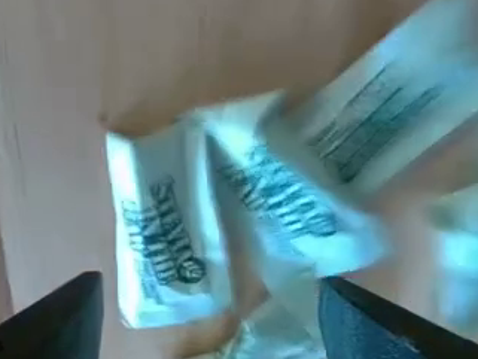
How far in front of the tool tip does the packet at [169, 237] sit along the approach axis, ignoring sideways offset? 27 millimeters
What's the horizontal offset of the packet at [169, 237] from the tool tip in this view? left by 12 millimeters
